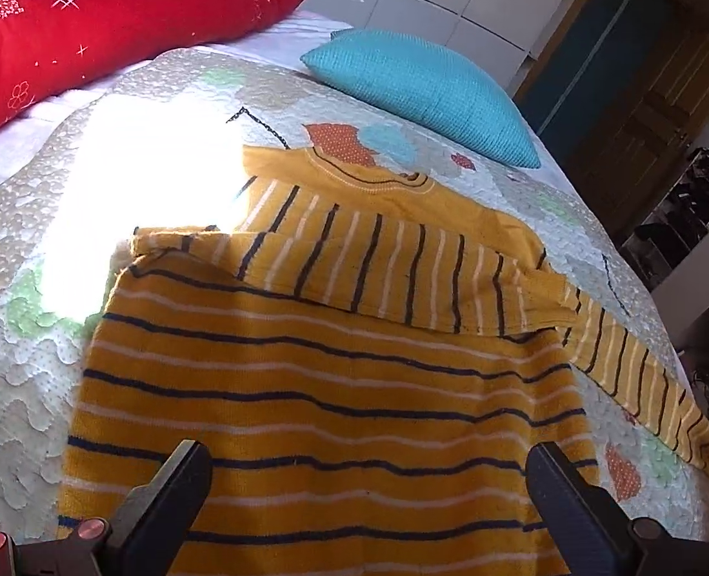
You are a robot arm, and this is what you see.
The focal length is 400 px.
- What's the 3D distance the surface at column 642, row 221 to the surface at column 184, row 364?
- About 103.4 in
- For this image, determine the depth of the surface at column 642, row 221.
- About 77.9 in
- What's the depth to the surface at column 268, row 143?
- About 17.3 in
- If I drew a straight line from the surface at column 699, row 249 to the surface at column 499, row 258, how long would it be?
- About 68.5 in
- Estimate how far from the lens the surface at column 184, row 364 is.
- About 8.4 in
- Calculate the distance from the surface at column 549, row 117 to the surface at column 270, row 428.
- About 136.1 in
